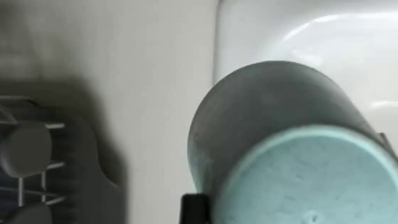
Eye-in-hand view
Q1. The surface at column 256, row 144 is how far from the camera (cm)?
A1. About 14.3 centimetres

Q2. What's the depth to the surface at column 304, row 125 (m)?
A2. About 0.142 metres

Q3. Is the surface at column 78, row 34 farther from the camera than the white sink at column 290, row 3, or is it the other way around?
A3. The surface at column 78, row 34

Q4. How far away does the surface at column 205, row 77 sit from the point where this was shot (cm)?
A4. About 44.9 centimetres

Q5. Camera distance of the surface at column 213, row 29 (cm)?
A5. About 44.6 centimetres

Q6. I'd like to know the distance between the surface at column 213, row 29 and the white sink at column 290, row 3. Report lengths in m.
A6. About 0.071 metres

